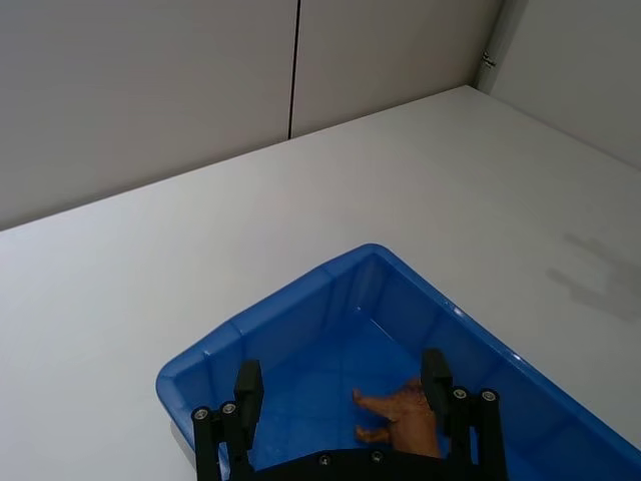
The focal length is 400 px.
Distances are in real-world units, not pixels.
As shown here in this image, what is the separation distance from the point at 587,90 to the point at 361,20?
391 millimetres

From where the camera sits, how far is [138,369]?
0.279 m

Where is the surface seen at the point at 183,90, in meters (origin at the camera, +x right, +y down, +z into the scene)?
(-0.141, -0.146, 0.399)

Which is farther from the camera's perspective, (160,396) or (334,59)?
(334,59)

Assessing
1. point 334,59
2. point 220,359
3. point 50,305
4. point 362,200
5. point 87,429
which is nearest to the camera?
point 220,359

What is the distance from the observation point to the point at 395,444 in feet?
0.786

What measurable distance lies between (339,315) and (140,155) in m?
0.267

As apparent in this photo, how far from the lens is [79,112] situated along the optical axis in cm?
34.5

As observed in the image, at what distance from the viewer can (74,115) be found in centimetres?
34.4

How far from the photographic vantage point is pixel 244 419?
0.153 metres

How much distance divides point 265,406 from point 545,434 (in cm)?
17.8

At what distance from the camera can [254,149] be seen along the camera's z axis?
1.683 feet

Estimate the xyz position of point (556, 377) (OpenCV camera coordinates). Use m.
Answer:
(0.188, 0.115, 0.315)

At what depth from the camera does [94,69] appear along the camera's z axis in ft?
1.092

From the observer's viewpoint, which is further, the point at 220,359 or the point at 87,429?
the point at 87,429

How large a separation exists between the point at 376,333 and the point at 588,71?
0.576 meters

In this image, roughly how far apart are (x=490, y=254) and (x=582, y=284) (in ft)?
0.305

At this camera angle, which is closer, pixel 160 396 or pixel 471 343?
pixel 160 396

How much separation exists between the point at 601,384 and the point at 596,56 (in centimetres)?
51.8

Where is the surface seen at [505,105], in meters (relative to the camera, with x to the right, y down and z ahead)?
(0.333, -0.235, 0.714)

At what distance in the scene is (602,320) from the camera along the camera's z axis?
0.364m

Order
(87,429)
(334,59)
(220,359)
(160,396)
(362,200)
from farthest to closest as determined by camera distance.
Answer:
1. (334,59)
2. (362,200)
3. (87,429)
4. (220,359)
5. (160,396)

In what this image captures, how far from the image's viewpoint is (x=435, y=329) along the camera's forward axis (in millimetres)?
279
